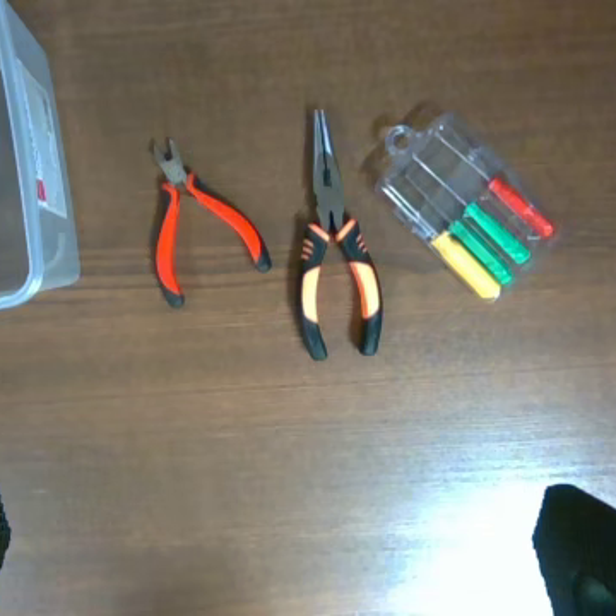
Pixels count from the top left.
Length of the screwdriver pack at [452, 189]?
135 millimetres.
